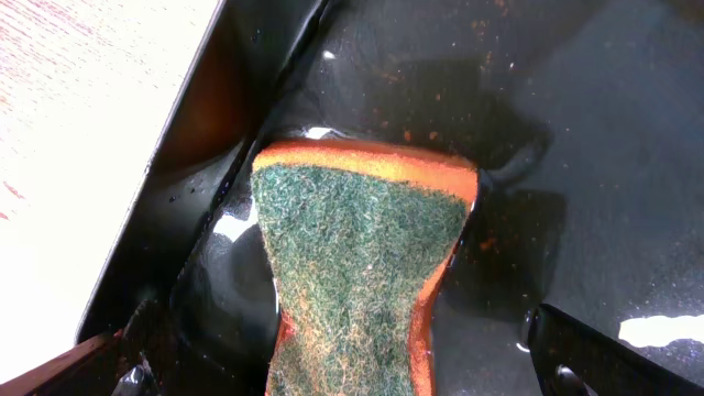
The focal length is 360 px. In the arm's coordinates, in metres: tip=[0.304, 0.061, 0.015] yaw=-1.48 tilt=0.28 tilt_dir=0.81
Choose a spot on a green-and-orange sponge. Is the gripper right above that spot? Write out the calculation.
Green-and-orange sponge: at (358, 264)
Spot straight below the gripper: (351, 323)
Error right in the picture ≈ 0.000 m
Error up in the picture ≈ 0.016 m
Picture right, in the arm's axes = (cos(yaw), sin(yaw)) = (cos(-1.48), sin(-1.48)) = (0.091, -0.996)
Picture up, in the arm's axes = (-sin(yaw), cos(yaw)) = (0.996, 0.091)
Move = error right × picture right + error up × picture up = 0.000 × (0.091, -0.996) + 0.016 × (0.996, 0.091) = (0.016, 0.001) m
Goal = tip + move = (0.304, 0.061) + (0.016, 0.001) = (0.320, 0.062) m
Distance to move = √(0.016² + 0.001²) = 0.016 m
Lined up (within 0.02 m)? 0.016 < 0.02, so yes
